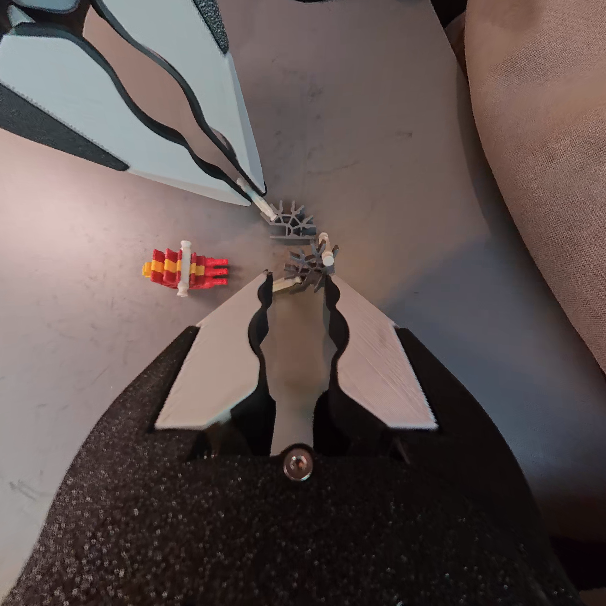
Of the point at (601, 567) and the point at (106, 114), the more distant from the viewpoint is the point at (601, 567).
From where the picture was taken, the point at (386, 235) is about 16 centimeters away.
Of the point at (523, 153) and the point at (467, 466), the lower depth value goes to the point at (467, 466).
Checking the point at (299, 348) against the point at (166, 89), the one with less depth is the point at (299, 348).
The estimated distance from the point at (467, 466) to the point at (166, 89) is 27 centimeters.
